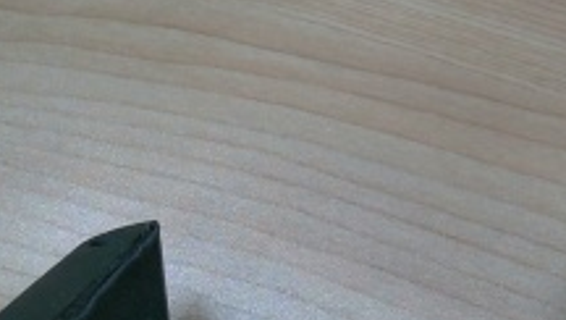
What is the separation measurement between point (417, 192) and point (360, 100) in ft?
0.085

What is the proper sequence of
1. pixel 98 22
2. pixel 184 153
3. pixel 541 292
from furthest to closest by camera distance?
pixel 98 22 → pixel 184 153 → pixel 541 292

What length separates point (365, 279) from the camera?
0.344 feet

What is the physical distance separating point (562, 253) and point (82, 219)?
0.095m

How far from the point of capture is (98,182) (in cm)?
12.4

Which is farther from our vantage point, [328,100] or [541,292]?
[328,100]

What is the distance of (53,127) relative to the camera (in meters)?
0.132

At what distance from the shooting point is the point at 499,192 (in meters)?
0.111

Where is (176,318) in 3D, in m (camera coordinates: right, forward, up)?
(-0.019, 0.105, -0.029)

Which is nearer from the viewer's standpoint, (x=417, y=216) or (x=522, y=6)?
(x=417, y=216)

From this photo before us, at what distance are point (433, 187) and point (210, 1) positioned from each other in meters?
0.074

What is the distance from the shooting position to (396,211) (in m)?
0.112

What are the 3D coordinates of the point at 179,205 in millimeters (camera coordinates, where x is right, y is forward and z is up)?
(-20, 118, -10)

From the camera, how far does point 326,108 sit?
12.7 cm

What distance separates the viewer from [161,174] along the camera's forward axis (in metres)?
0.123

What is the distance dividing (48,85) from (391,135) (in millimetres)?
79

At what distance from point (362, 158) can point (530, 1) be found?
0.061 metres

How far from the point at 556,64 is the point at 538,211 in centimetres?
3.9

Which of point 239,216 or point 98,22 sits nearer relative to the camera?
point 239,216

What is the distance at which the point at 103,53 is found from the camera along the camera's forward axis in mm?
142

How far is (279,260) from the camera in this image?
0.109 m

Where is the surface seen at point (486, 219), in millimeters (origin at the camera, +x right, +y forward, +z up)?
(40, 108, -12)

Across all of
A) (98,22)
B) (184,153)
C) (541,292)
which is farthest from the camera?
(98,22)
